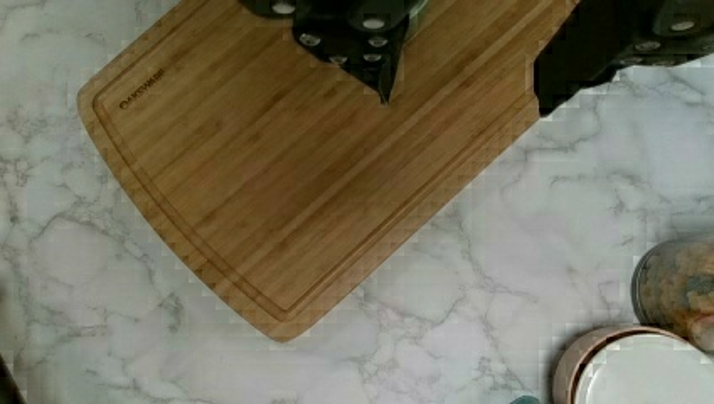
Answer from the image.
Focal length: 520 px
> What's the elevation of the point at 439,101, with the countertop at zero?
~1.9 cm
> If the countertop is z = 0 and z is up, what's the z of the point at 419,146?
~1.8 cm
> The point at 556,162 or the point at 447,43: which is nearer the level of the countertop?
the point at 556,162
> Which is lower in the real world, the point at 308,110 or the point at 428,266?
the point at 428,266
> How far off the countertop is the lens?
~45.4 cm
